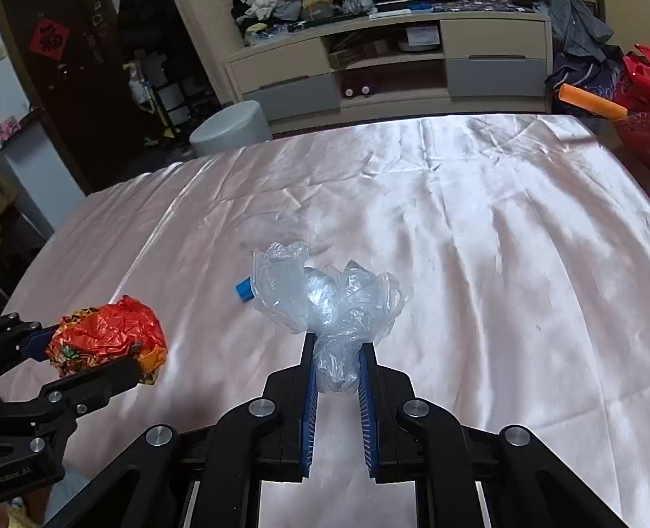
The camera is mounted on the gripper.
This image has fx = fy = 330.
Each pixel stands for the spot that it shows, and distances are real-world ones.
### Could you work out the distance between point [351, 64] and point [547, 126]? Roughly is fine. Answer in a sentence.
It's about 120 centimeters.

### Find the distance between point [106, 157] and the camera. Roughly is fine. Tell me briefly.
Roughly 190 centimeters from the viewpoint.

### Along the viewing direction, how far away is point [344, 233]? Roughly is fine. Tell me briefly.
Somewhere near 31 centimeters.

